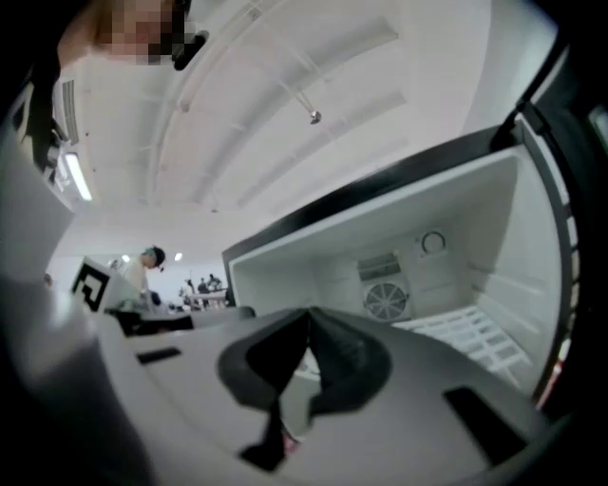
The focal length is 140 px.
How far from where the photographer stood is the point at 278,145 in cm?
245.7

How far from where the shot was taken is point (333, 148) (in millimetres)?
2560

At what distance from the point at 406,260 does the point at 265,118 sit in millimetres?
2836

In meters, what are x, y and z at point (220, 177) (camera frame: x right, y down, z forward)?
(-2.021, -1.507, 2.911)

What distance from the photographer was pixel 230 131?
2008 mm

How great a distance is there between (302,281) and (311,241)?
0.200 meters

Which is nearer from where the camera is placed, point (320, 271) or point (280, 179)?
point (320, 271)

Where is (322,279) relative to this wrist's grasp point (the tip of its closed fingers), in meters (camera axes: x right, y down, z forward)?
(0.047, 0.044, 0.244)

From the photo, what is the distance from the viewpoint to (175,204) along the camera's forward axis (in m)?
3.190

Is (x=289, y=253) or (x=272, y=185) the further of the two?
(x=272, y=185)

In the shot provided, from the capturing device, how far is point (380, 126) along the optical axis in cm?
203.6

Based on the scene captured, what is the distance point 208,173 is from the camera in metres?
2.733

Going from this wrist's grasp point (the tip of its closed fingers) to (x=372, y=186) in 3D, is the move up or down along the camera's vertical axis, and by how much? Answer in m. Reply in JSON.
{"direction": "up", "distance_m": 0.093}

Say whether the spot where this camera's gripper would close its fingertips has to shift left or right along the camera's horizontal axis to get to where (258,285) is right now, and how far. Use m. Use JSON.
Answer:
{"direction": "left", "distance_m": 0.077}

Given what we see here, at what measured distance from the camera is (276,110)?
5.941 feet

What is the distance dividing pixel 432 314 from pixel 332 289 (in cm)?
22.7

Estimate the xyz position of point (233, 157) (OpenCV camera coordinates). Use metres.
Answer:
(-1.533, -1.752, 2.544)

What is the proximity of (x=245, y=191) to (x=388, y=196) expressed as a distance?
3.979 m

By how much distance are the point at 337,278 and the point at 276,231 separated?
0.748 ft

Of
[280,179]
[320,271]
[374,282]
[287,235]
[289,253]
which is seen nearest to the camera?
[287,235]

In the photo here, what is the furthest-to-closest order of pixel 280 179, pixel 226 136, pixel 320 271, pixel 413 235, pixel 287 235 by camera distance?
pixel 280 179 > pixel 226 136 > pixel 320 271 > pixel 413 235 > pixel 287 235

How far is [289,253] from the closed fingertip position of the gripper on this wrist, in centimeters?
10.7

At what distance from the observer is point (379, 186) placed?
9.4 cm

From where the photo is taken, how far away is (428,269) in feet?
0.721

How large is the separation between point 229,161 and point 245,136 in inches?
28.85

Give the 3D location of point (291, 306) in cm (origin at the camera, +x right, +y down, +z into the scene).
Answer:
(-3.3, 13.7, 28.4)

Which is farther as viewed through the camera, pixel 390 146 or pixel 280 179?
pixel 280 179
